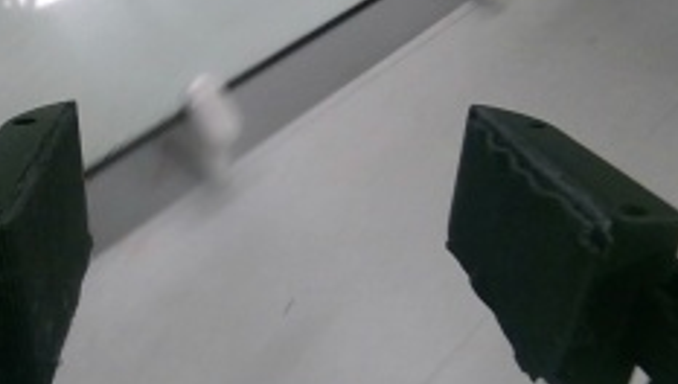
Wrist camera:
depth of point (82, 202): 4.2 inches
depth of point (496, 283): 4.1 inches
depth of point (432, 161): 9.7 inches
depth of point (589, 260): 3.4 inches
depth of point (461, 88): 10.8 inches
